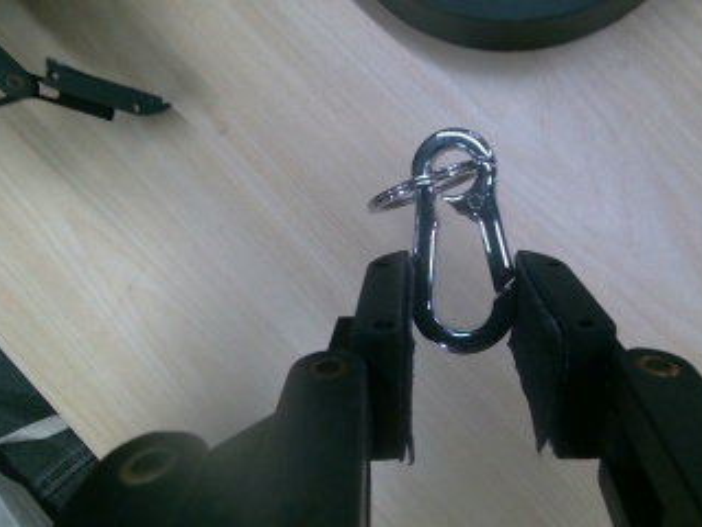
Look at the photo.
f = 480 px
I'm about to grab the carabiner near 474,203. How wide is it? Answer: 2.1 cm
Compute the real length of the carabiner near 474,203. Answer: 5.5 cm
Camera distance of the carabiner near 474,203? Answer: 12.2 cm
